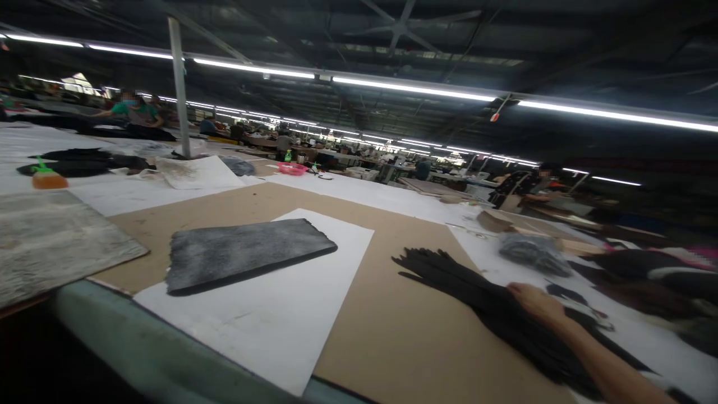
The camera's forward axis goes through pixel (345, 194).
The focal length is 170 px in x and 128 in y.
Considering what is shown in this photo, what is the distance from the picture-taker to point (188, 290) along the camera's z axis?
351 mm

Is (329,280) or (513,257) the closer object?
(329,280)

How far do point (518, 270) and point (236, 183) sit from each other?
1488mm

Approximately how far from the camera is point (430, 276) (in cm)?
53.5

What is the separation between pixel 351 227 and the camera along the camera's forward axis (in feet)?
2.509

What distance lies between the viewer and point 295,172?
64.33 inches

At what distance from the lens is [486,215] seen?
1.250m

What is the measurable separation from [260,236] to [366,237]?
38.8cm

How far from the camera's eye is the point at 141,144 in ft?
3.996

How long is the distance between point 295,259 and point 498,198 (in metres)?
3.380

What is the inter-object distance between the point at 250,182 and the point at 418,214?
1.136m

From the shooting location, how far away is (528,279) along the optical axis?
650 millimetres

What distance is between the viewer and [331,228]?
71.8cm

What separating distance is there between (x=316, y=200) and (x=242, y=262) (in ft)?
2.089

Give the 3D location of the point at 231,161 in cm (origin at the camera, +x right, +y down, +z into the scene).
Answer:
(-83.2, -32.2, 127.6)

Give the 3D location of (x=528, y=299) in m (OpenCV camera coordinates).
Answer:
(0.411, 0.311, 0.387)

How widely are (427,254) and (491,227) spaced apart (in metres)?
0.882

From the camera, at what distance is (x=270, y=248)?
1.761 ft

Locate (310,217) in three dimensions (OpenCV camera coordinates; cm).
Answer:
(-15.7, 13.8, 80.1)

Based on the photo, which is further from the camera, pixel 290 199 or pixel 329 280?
pixel 290 199
